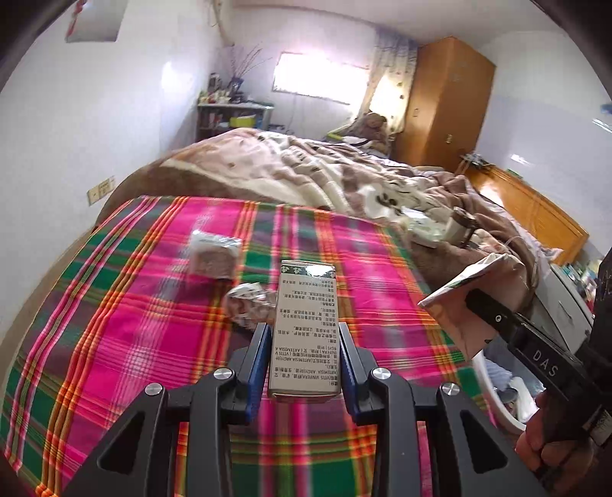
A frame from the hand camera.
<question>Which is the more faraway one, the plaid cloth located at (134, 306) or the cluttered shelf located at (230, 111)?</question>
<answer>the cluttered shelf</answer>
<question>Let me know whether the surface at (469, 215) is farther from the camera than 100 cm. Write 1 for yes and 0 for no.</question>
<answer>0</answer>
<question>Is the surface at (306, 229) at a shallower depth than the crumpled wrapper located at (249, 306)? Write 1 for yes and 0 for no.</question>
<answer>0</answer>
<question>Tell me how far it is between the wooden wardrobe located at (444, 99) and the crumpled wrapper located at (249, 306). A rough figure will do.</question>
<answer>225 cm</answer>
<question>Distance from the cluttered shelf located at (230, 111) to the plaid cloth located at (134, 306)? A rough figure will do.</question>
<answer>244 cm</answer>
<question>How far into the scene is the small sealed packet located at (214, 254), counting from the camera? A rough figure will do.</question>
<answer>24 cm</answer>
